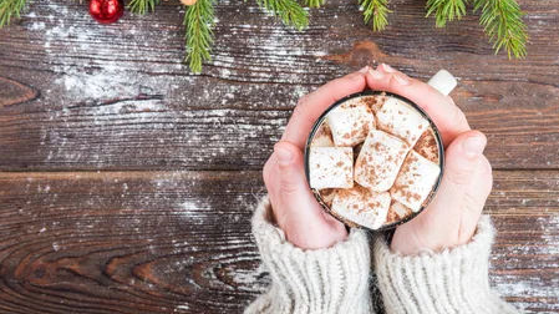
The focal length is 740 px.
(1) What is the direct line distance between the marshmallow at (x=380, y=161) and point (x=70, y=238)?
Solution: 28.2 cm
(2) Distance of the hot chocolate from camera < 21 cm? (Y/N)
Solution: N
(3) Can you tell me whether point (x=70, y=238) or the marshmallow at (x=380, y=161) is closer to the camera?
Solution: The marshmallow at (x=380, y=161)
